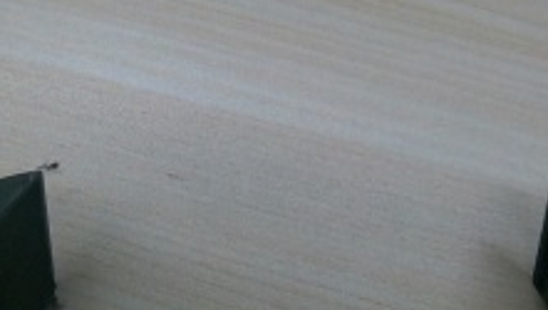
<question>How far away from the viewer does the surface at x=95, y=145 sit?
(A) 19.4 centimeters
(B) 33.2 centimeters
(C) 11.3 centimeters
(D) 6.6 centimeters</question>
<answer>C</answer>
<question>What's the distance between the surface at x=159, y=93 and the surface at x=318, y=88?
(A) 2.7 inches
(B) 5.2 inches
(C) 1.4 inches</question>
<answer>C</answer>
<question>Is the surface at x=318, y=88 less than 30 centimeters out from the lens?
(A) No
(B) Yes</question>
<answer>B</answer>
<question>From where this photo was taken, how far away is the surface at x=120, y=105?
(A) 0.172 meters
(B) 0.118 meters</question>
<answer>B</answer>
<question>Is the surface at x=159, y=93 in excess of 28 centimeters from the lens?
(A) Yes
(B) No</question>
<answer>B</answer>
